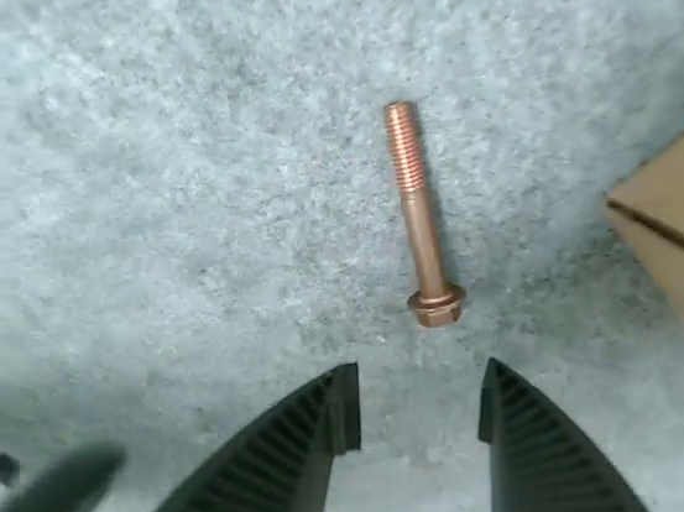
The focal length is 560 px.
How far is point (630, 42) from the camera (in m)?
0.177
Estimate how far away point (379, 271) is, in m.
0.198
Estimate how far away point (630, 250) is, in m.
0.206
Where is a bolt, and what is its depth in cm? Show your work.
Pixel: (421, 224)
Opposite edges: (411, 103), (439, 325)
Span in pixels = √((439 − 411)² + (325 − 103)²) = 224 px
Real span ≈ 7.6 cm
Depth = focal length × real span / span in pixels = 560 × 7.6 / 224 = 19.0 cm
